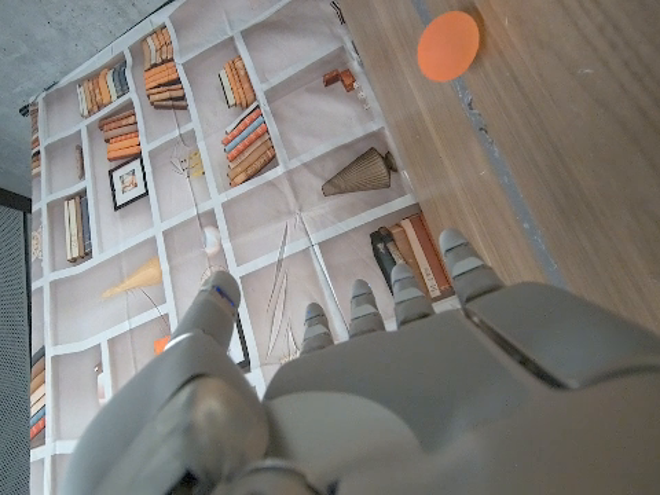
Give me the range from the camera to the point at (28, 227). 1231 millimetres.
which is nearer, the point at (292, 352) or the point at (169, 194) The point at (292, 352).
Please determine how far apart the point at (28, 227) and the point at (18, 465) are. 870 millimetres.
